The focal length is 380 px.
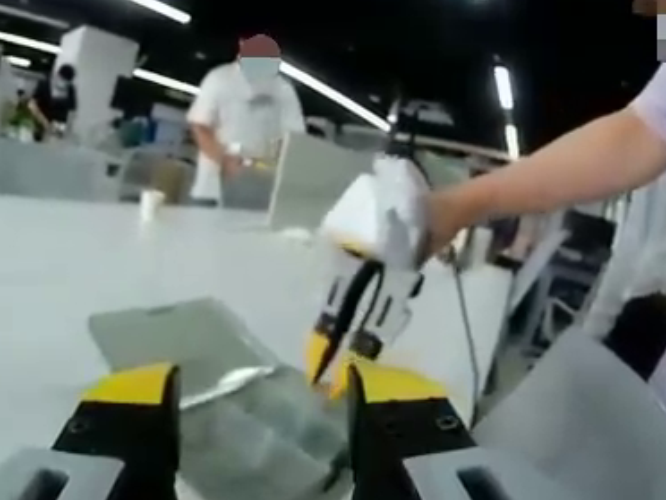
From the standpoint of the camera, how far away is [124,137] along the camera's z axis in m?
3.28

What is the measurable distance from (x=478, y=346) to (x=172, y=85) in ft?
18.66

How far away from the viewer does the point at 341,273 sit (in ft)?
1.12

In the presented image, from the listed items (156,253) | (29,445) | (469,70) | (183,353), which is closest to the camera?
(29,445)

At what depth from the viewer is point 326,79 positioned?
501.9 centimetres

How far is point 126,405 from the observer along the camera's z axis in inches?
3.04

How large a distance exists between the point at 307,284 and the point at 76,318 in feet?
1.67

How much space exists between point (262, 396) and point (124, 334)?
13.4 cm

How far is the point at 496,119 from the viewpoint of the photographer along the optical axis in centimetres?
513.7

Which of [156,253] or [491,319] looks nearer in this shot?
[156,253]

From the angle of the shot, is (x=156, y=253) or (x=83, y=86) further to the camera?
(x=83, y=86)

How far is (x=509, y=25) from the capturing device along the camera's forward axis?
289.9cm

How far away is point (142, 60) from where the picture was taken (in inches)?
190.70

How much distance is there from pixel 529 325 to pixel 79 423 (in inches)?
123.14

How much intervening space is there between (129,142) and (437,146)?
168.89 inches

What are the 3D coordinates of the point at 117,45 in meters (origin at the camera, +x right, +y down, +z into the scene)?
(-3.195, -3.090, 4.508)

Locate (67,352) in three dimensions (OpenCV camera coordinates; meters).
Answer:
(-0.271, 0.119, 0.322)

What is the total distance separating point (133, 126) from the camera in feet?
10.94

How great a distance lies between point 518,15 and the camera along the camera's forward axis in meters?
2.67

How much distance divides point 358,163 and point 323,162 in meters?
0.31

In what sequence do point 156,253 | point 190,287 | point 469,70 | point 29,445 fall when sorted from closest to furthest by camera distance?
point 29,445, point 190,287, point 156,253, point 469,70

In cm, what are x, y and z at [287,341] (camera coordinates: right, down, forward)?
(-6.1, 13.0, 52.9)
